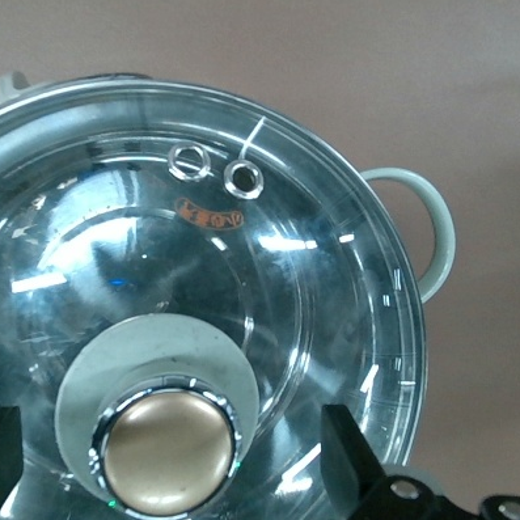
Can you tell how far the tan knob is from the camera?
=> 15.5 centimetres
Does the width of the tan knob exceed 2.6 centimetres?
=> Yep
